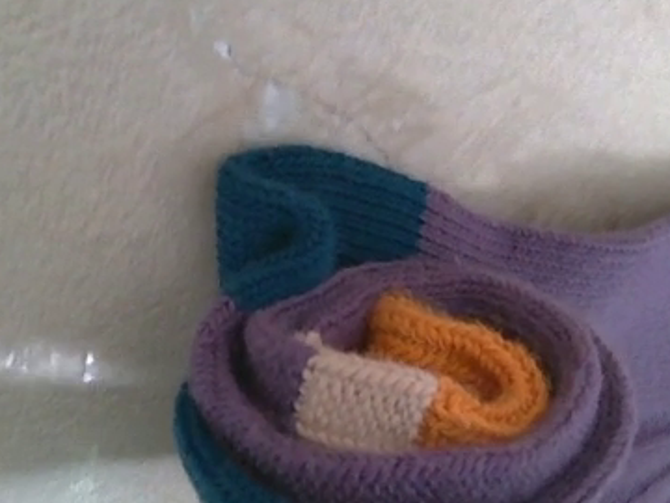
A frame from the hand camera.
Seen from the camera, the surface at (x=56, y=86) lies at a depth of 7.7 cm.
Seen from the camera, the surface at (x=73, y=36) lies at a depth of 7.6 cm.
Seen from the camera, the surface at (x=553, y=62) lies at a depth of 10.9 cm.
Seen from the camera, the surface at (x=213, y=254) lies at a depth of 9.4 cm.
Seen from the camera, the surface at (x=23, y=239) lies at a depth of 8.1 cm.
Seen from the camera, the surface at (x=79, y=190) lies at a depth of 8.2 cm.
